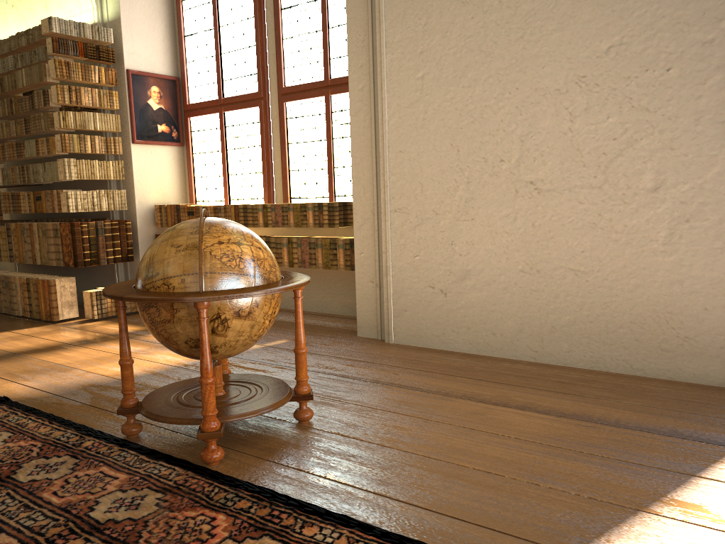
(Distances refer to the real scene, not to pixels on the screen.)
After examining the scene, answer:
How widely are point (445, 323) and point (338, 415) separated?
2.00 meters

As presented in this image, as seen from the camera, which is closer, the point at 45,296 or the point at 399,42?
the point at 399,42

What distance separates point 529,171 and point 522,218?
0.40 metres

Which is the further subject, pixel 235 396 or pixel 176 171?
pixel 176 171

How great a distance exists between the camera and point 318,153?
26.1ft

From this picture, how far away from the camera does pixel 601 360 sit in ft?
16.9

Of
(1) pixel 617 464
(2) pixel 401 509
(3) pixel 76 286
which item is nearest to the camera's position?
(2) pixel 401 509

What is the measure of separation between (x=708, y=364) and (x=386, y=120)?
11.5 feet

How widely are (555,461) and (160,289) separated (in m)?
2.43

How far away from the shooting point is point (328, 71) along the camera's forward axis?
7623 mm

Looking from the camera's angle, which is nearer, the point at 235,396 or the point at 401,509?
the point at 401,509

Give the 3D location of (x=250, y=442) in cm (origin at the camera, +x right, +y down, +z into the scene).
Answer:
(-69, 106, 388)

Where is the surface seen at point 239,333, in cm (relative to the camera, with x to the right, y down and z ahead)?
(-73, 37, 373)

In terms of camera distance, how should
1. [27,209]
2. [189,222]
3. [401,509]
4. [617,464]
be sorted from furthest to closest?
[27,209], [189,222], [617,464], [401,509]

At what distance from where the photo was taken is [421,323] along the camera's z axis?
20.2 ft

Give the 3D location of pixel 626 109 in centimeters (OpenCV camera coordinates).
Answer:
(202, -124, 484)

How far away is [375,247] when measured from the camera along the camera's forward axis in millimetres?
6478

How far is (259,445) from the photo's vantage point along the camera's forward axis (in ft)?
12.5

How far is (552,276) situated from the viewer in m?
5.33

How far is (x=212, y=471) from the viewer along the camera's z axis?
341 cm

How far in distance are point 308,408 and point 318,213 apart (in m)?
3.44

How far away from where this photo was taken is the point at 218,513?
9.66 feet

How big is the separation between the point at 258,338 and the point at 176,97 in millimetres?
6533
